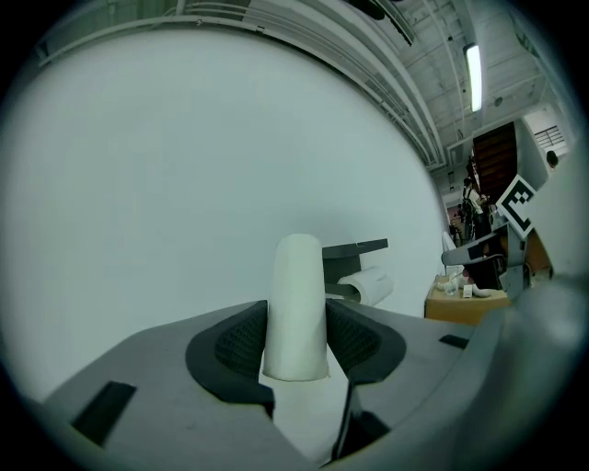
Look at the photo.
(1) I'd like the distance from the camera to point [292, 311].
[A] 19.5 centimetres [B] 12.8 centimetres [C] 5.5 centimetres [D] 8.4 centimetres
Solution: D
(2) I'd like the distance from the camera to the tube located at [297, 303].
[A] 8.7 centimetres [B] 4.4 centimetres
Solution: A
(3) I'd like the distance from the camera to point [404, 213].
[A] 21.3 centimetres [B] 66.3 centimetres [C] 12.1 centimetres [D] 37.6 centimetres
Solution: B
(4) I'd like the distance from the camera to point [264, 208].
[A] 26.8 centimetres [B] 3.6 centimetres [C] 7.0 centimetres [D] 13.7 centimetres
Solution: A
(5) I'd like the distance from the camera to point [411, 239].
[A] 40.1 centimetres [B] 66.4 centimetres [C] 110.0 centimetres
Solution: B
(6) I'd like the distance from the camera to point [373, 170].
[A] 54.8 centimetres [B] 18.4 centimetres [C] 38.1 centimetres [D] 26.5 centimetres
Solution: A
